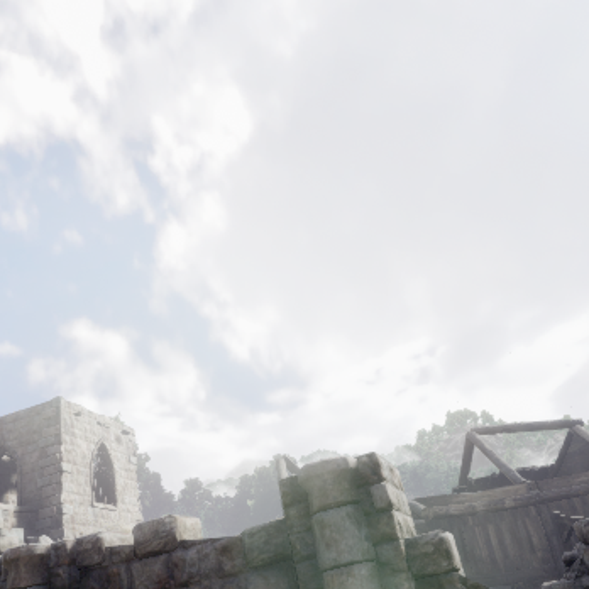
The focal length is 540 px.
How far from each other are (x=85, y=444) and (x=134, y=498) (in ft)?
14.3

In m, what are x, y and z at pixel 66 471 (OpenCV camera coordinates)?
(-9.46, 7.49, 21.32)

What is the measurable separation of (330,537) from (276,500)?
60.2m

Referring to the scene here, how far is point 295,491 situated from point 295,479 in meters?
0.14

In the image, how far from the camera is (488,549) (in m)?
18.9

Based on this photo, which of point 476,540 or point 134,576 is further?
point 476,540

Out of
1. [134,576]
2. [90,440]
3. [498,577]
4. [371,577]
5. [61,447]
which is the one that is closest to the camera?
[371,577]

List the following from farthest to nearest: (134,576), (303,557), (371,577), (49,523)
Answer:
(49,523)
(134,576)
(303,557)
(371,577)

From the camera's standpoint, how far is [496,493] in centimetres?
1989

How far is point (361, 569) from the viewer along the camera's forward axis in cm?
561

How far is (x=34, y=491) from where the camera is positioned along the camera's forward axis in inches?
827

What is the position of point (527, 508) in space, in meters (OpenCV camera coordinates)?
(8.61, 8.14, 19.65)

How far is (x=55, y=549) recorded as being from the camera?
7.27 m

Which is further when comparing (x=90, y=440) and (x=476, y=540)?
(x=90, y=440)

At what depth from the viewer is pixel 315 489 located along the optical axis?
241 inches

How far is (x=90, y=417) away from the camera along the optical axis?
24.5 metres

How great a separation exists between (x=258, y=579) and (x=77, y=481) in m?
18.3

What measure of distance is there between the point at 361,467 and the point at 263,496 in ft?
198

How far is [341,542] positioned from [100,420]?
72.5 ft

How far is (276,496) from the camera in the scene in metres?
61.8

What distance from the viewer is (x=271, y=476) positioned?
63032 millimetres

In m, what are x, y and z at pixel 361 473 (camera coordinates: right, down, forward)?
(0.79, 2.19, 6.28)

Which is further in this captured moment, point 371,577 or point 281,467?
point 281,467
